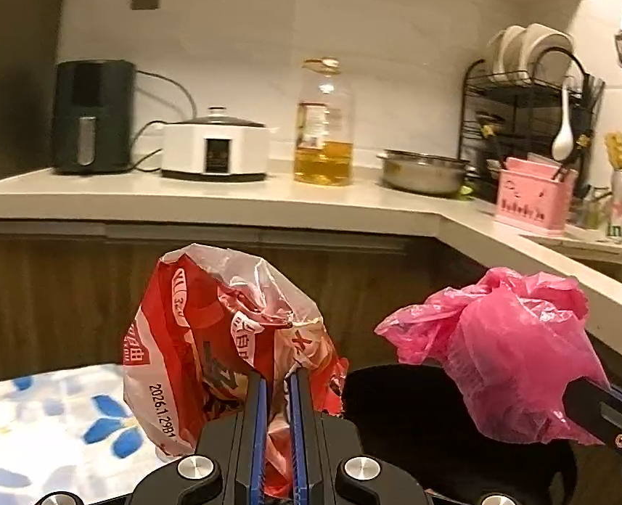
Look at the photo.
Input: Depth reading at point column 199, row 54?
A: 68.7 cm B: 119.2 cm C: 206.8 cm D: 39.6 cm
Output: B
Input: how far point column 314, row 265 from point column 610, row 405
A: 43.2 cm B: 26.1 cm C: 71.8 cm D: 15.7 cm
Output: C
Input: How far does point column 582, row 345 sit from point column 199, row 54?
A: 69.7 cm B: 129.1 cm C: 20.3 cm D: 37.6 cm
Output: B
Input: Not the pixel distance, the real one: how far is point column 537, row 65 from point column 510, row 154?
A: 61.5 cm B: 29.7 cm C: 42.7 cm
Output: B
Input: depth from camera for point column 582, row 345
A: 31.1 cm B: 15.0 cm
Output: B
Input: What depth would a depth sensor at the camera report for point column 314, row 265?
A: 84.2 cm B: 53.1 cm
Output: A
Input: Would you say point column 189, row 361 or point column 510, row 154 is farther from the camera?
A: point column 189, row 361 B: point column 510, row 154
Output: B
